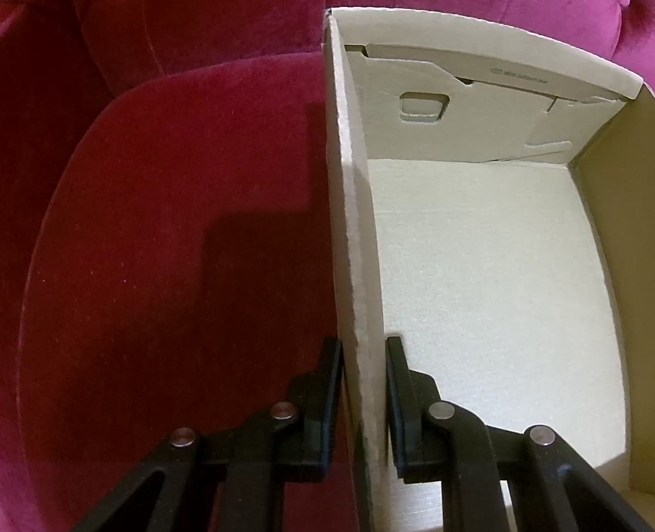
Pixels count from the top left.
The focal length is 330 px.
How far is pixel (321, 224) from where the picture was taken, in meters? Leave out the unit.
0.206
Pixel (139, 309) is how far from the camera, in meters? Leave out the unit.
0.188
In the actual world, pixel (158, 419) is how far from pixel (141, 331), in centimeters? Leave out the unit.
5.5
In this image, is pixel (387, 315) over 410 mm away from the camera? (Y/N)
N
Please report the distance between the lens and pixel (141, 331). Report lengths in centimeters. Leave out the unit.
18.2
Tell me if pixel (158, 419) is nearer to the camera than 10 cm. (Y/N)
N
